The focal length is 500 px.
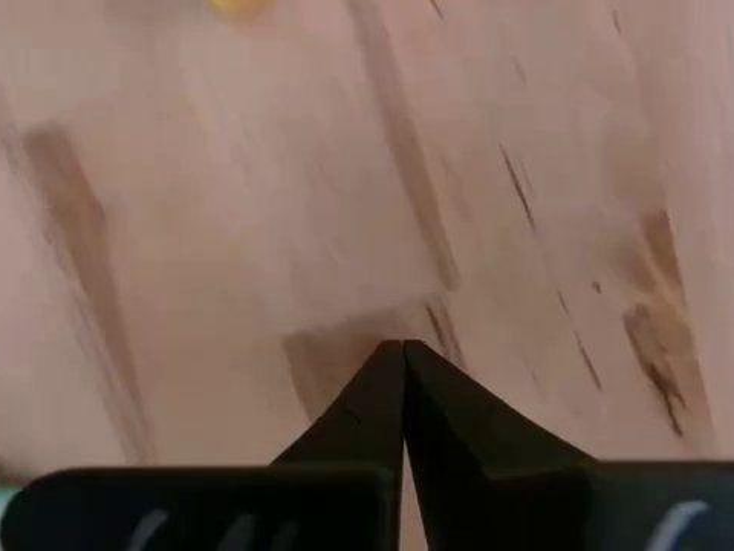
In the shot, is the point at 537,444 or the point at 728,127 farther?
the point at 728,127

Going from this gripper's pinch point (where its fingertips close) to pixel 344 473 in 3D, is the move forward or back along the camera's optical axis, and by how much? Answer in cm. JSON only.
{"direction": "back", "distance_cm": 7.4}

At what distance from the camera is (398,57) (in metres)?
0.101

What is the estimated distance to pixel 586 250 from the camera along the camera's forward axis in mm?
104

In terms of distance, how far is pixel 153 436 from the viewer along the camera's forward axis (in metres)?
0.124

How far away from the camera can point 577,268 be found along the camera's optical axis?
0.345 feet

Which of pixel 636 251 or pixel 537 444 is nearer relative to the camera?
pixel 537 444

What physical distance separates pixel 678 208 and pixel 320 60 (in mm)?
79

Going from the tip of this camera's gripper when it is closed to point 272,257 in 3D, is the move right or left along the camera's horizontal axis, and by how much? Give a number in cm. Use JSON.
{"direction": "left", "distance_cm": 3.0}

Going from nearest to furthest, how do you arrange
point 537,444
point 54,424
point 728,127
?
point 537,444, point 728,127, point 54,424

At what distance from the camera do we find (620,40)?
0.315ft

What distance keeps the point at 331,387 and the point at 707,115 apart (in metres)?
0.096

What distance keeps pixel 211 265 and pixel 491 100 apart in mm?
70

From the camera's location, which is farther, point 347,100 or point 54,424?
point 54,424

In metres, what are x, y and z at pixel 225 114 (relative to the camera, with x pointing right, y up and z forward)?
(-0.031, 0.035, 0.107)

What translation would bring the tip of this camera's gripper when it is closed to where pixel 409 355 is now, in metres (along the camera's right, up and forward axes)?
(-0.001, 0.003, -0.013)

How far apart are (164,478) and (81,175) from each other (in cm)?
10.0

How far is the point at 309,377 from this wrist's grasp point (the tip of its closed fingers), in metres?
0.024

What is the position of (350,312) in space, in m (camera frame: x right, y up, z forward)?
(-0.004, -0.008, 0.112)

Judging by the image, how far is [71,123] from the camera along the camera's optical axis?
111mm

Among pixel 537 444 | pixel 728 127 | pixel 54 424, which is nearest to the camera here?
pixel 537 444

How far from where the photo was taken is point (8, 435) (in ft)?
0.422

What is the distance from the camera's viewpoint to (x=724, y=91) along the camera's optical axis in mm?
96

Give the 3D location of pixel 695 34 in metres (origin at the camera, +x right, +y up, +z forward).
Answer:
(0.062, 0.046, 0.094)

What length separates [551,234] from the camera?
0.343ft

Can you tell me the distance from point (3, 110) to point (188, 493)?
0.117 meters

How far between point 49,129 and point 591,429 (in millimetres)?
140
